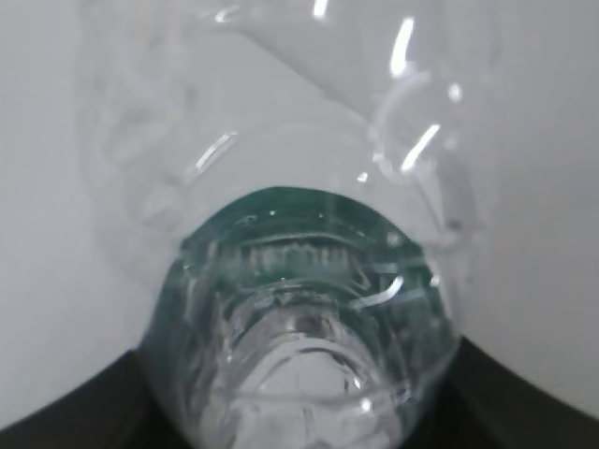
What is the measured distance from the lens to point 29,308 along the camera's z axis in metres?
0.26

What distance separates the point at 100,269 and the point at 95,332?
39mm

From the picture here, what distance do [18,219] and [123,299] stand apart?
80 mm

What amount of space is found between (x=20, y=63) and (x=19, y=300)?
0.17 metres

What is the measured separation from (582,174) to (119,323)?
297mm

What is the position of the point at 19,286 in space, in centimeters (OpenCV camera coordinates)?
(-16.1, 4.5, 26.4)

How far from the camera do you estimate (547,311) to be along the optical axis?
10.99 inches

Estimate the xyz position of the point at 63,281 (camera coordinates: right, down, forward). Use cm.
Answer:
(-14.3, 4.4, 27.7)

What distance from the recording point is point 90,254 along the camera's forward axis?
0.954 ft

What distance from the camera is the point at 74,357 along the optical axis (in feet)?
0.85

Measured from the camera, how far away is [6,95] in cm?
31.3

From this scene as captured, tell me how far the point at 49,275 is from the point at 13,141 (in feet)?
0.31

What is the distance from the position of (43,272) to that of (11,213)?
43 millimetres

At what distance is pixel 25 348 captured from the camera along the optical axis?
0.25 m

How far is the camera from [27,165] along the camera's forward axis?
0.30 metres

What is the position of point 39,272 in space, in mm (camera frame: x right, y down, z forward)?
(-154, 38, 273)

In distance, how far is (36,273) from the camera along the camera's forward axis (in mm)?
272

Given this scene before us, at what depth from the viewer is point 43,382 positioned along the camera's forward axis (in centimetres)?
24.5
